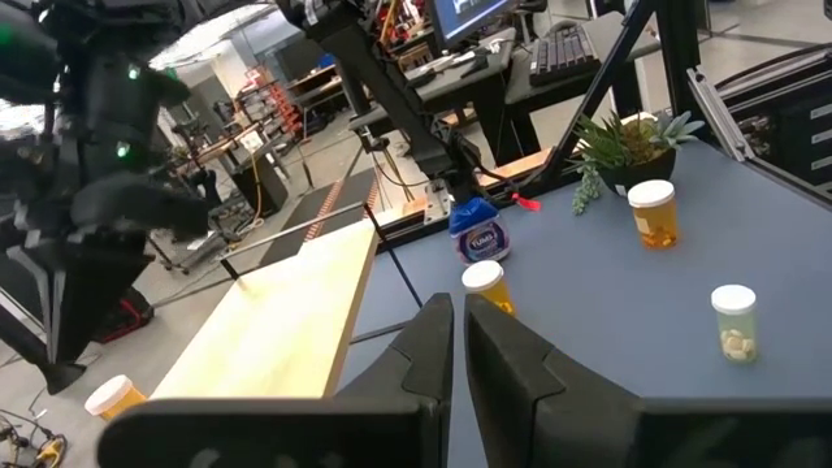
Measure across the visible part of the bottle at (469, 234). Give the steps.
Physical span ≈ 7.2 cm
Edge pixels: (452, 241), (503, 222)
Span in pixels = √((503 − 452)² + (241 − 222)²) = 54 px
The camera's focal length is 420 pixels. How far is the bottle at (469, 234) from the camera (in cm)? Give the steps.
Depth = focal length × physical span / span in pixels = 420 × 7.2 / 54 = 56.0 cm
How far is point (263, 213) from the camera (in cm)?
397.1
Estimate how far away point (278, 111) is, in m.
4.181
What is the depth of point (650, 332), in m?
0.384
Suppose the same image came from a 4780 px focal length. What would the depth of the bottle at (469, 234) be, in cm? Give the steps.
Depth = focal length × physical span / span in pixels = 4780 × 7.2 / 54 = 637.3 cm
